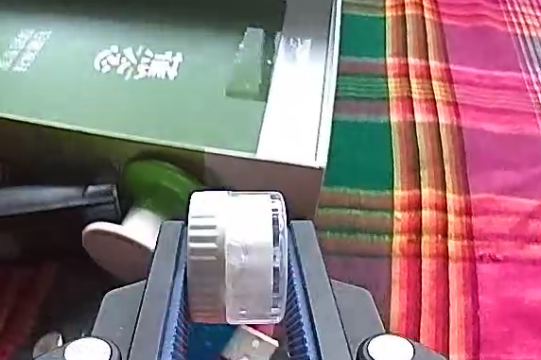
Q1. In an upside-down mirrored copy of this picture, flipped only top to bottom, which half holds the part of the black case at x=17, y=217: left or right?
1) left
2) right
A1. 1

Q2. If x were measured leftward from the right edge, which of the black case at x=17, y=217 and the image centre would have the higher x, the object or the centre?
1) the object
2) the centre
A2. 1

